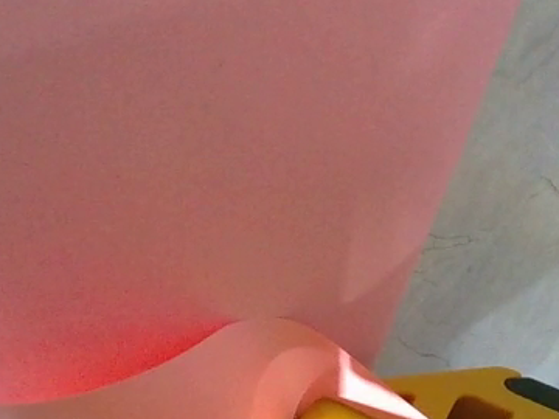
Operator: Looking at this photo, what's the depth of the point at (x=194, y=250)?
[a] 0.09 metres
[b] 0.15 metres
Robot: [a] 0.09 metres
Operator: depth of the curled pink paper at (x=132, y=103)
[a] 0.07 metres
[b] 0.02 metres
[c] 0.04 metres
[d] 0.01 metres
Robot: [a] 0.07 metres
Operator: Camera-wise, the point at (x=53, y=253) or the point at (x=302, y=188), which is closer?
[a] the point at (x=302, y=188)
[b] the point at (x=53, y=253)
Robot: [b] the point at (x=53, y=253)
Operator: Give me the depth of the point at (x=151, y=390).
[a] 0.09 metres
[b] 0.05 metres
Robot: [a] 0.09 metres
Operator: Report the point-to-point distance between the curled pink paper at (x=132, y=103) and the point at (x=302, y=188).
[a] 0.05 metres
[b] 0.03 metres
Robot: [b] 0.03 metres
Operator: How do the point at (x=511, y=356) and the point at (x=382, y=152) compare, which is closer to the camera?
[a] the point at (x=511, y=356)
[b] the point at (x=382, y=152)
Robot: [b] the point at (x=382, y=152)
